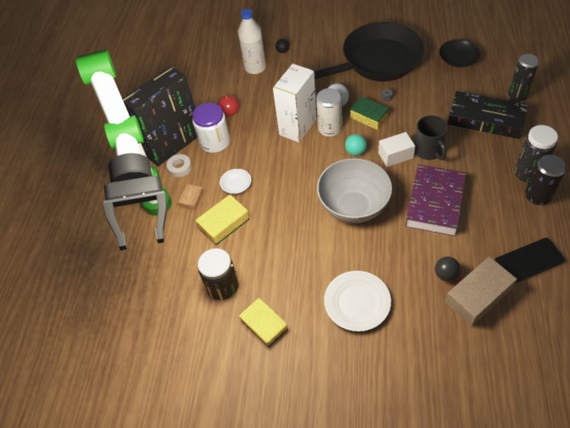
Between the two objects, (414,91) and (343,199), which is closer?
(343,199)

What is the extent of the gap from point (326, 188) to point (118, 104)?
551 mm

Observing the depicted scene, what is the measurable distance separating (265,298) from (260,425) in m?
0.28

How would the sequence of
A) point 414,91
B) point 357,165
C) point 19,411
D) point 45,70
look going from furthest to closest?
point 45,70 > point 414,91 > point 357,165 > point 19,411

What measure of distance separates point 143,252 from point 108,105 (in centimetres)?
42.7

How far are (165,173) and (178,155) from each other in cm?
5.8

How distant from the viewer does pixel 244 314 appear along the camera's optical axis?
4.164 feet

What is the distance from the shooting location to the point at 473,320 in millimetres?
1209

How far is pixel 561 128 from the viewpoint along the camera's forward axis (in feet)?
5.02

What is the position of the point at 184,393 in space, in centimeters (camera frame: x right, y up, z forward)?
(-20.7, -37.1, 120.8)

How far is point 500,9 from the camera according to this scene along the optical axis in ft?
6.01

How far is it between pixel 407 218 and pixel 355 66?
58.3cm

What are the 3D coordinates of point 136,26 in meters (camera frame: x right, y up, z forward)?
(-0.484, 0.614, 1.924)

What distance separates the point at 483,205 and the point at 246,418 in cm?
75.1

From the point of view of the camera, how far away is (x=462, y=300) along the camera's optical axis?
122.1 centimetres

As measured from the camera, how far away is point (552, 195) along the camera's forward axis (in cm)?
136.6

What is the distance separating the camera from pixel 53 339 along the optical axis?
130.5 centimetres

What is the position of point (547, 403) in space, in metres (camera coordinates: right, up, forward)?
(0.522, -0.377, 1.128)

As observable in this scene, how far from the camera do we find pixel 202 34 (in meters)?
1.88

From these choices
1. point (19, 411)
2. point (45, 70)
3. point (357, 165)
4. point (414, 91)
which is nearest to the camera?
point (19, 411)

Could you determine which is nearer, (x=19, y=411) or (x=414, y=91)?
(x=19, y=411)

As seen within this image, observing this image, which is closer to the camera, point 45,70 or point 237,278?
point 237,278

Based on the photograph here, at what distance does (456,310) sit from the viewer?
4.088 ft
